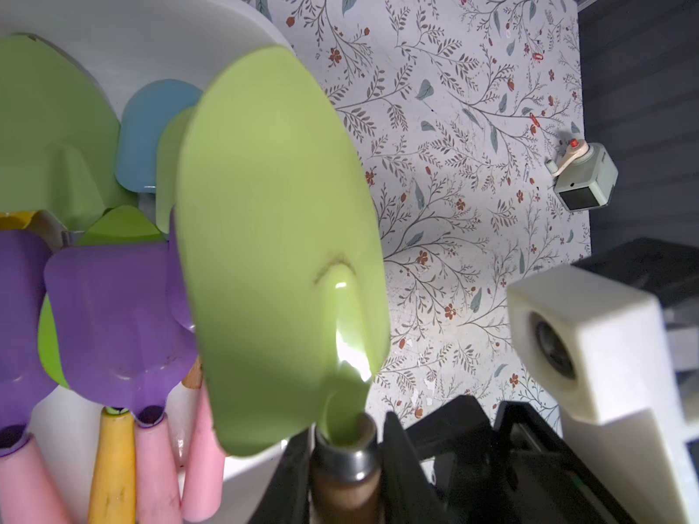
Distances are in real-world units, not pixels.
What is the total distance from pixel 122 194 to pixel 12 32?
95 millimetres

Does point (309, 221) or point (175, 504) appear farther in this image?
point (175, 504)

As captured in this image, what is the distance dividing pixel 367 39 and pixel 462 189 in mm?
193

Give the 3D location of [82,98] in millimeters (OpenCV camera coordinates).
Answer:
(-165, -94, 178)

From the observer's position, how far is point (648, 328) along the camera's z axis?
63mm

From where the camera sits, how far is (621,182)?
526 mm

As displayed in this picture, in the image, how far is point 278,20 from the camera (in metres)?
0.26

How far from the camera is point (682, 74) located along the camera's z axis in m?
0.45

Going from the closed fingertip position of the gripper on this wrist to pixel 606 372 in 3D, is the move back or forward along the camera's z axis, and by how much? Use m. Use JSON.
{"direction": "back", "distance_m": 0.027}

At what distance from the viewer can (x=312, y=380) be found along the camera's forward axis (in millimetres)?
72

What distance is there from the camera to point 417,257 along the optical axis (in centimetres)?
33.5

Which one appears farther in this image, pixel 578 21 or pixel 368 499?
pixel 578 21

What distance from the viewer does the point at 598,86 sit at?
54.0cm

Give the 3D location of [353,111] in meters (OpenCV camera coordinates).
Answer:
(0.004, -0.142, 0.295)

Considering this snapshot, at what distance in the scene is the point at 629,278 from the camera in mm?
72

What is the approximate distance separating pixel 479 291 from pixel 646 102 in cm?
43.9

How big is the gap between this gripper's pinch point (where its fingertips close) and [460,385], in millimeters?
319

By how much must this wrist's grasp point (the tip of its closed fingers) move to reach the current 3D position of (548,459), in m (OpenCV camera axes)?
(0.075, 0.019, 0.015)

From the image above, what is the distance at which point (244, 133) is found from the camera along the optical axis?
2.41 inches

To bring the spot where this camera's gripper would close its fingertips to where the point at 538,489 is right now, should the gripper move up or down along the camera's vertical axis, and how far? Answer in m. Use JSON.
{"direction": "down", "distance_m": 0.022}

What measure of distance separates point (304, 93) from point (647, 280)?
9.0 centimetres

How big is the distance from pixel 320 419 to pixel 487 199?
1.285 feet

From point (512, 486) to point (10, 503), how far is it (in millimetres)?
238

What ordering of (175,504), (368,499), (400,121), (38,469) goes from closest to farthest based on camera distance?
(368,499) < (38,469) < (175,504) < (400,121)

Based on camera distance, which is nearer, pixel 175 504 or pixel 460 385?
pixel 175 504

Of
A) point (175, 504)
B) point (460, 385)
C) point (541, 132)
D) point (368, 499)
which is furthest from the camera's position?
point (541, 132)

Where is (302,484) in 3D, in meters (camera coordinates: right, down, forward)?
(-0.010, 0.045, 0.063)
